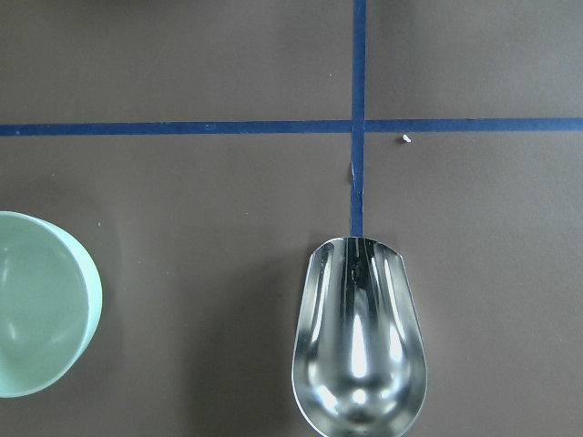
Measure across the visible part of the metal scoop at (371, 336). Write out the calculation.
True size ~ 9.4 cm
Opposite edges: (296, 336), (421, 336)
Size in the image = 421 - 296 = 125 px
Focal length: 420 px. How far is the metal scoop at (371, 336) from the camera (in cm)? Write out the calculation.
Distance from the camera = focal length * true size / size in the image = 420 * 9.4 / 125 = 31.6 cm
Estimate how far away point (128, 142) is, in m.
0.35
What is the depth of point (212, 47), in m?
0.35
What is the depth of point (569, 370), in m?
0.33
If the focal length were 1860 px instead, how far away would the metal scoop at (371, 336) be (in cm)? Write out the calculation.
Distance from the camera = focal length * true size / size in the image = 1860 * 9.4 / 125 = 139.9 cm
